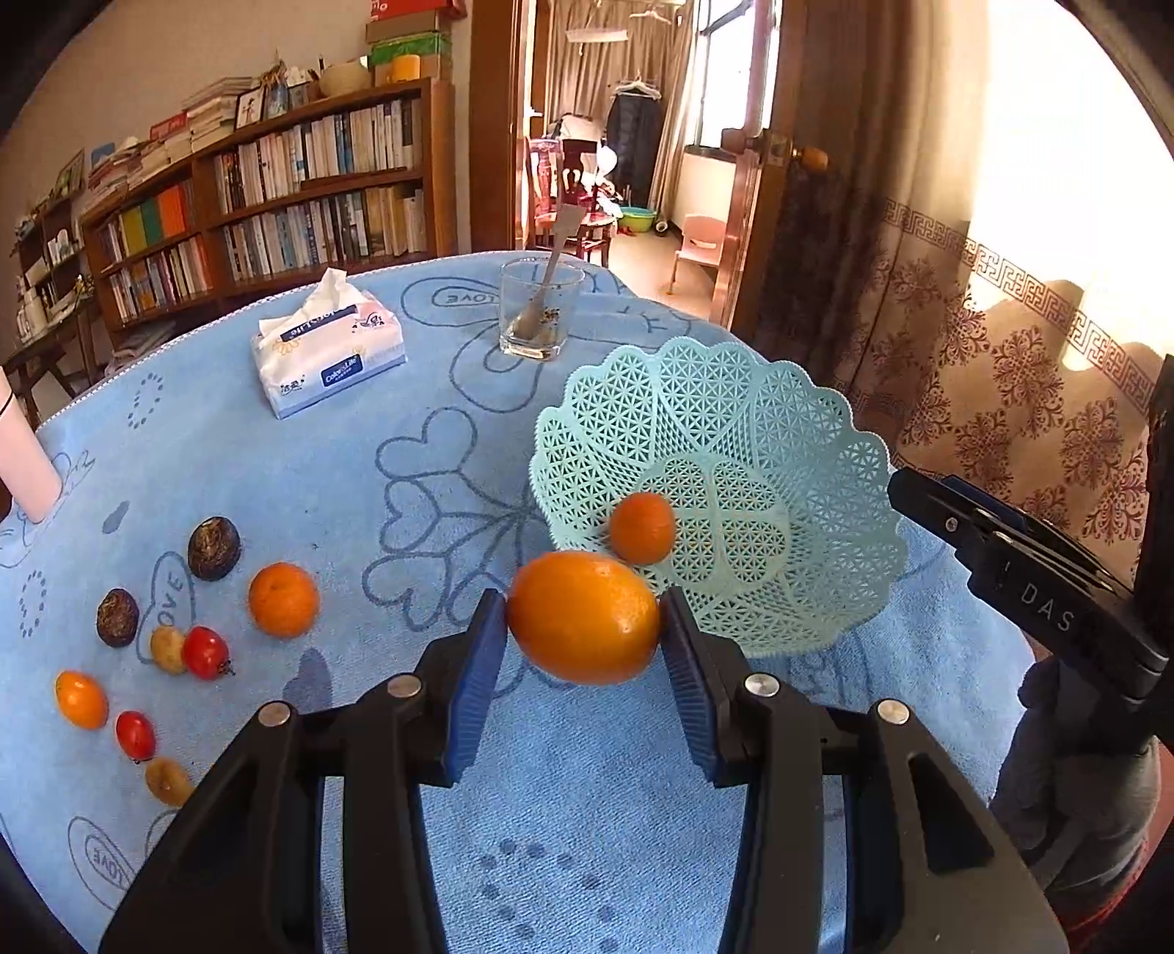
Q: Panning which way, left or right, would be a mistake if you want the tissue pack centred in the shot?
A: Right.
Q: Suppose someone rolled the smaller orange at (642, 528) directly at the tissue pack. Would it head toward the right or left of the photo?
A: Left.
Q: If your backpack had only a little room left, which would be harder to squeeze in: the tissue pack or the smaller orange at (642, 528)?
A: The tissue pack.
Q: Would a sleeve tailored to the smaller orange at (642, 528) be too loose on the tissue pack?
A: No.
